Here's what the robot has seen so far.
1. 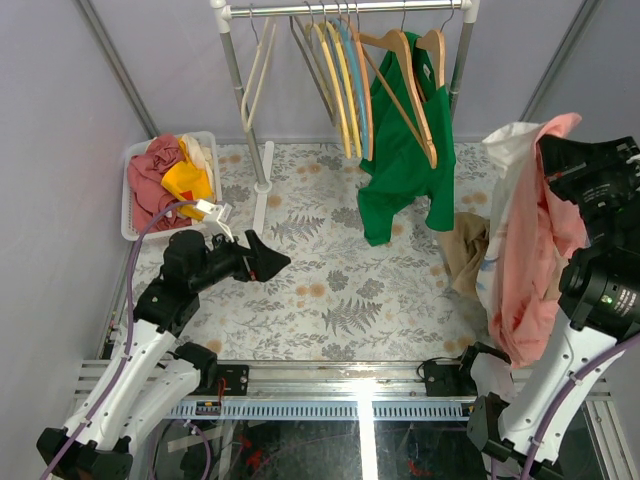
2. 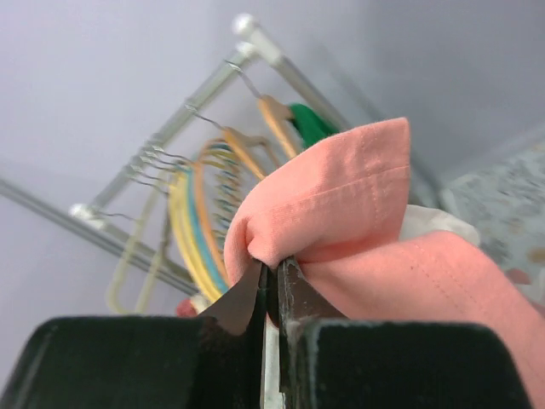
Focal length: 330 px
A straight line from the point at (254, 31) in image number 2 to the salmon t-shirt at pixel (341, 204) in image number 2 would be 33.2 centimeters long.
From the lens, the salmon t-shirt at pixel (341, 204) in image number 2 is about 12.5 centimeters away.
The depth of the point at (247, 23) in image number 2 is 37.9 centimeters.
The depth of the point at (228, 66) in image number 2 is 42.5 centimeters.
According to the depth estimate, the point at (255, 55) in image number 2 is 40.7 centimeters from the camera.
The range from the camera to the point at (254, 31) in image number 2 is 38.3 centimeters.
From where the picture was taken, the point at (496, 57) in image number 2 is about 59.1 centimeters away.
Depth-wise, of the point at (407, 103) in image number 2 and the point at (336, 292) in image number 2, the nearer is the point at (336, 292) in image number 2.
